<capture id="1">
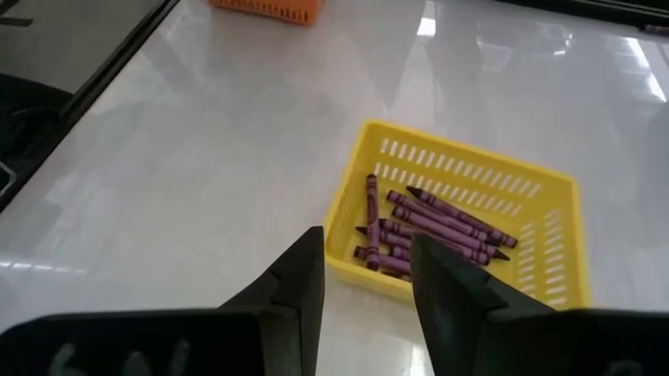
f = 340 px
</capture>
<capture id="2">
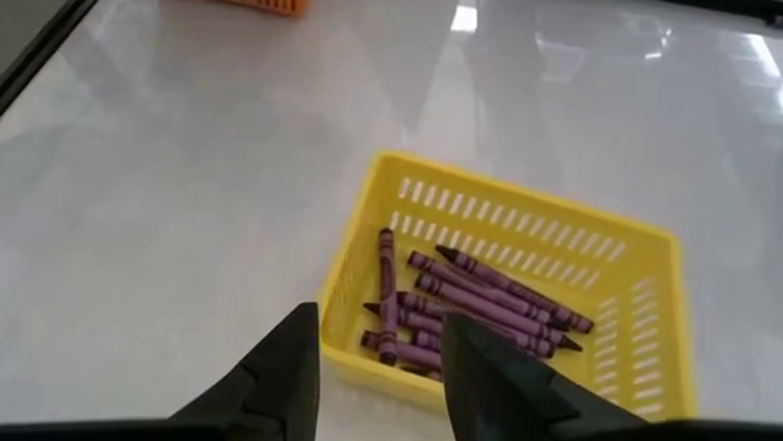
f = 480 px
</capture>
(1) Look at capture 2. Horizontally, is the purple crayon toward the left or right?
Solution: right
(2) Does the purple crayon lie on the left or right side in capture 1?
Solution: right
